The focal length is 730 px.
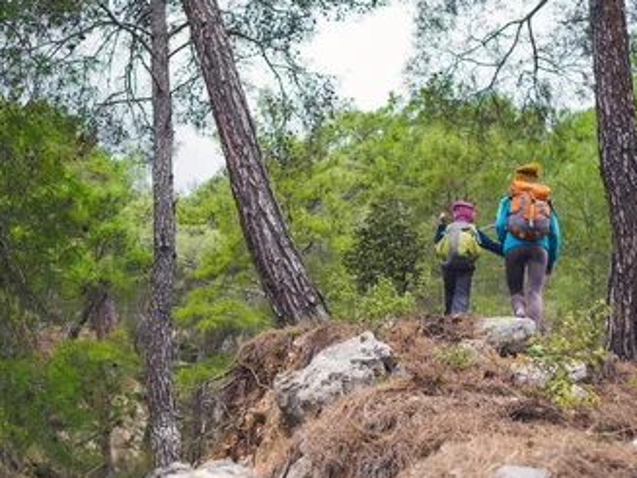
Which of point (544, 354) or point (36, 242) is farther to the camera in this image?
point (36, 242)

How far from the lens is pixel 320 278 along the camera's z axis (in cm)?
1801

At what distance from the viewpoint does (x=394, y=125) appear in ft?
73.9

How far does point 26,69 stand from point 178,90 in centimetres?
446

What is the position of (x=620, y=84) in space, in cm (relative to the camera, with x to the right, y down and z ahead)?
(250, -127, 614)

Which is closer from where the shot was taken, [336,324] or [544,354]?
[544,354]

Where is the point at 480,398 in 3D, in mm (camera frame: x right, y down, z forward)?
(857, 850, 3892)

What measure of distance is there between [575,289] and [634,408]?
541 inches

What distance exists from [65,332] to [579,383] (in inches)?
639

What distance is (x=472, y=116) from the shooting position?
925cm

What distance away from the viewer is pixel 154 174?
29.2 ft

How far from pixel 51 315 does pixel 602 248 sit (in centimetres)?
1359

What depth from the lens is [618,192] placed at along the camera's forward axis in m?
5.98

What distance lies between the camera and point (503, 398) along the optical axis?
3.85 m

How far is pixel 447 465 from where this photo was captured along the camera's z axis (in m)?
2.86

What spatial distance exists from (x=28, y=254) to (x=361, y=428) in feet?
15.8

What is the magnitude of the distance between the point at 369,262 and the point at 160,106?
206 inches

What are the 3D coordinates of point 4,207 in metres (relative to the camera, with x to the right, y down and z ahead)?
(-3.05, -0.30, 7.03)

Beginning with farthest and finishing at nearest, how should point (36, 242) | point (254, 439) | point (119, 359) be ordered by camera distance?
point (119, 359) > point (36, 242) > point (254, 439)

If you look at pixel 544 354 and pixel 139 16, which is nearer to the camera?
pixel 544 354

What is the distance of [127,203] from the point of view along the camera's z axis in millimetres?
18835

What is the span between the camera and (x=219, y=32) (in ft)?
22.7

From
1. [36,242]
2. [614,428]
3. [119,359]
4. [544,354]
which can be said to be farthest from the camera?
[119,359]
